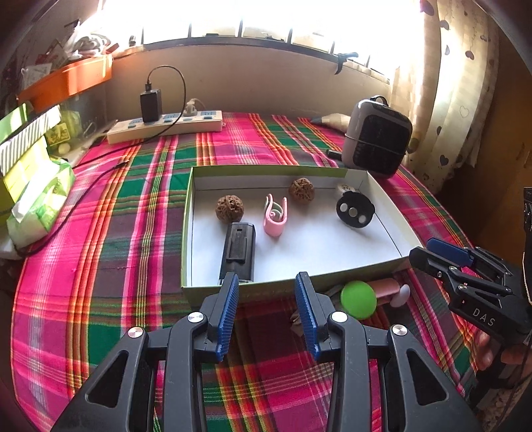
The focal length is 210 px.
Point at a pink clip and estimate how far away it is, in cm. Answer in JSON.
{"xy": [276, 215], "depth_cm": 21.4}
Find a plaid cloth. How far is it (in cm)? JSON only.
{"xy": [108, 275], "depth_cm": 14.8}
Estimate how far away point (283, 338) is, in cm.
14.2
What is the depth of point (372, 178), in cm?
25.8
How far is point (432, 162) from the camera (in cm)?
66.9
